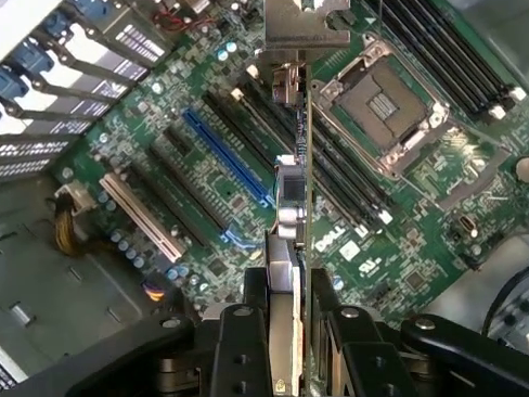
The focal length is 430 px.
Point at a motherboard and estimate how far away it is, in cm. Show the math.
Location: (436, 156)
Edge pixels: (187, 26), (440, 292)
Size in pixels = √((440 − 187)² + (292 − 26)²) = 367 px
Actual size ≈ 29.0 cm
Depth = focal length × actual size ÷ size in pixels = 430 × 29.0 ÷ 367 = 34.0 cm
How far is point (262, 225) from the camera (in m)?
0.337
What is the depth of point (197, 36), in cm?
33.5
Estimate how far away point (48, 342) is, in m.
0.224
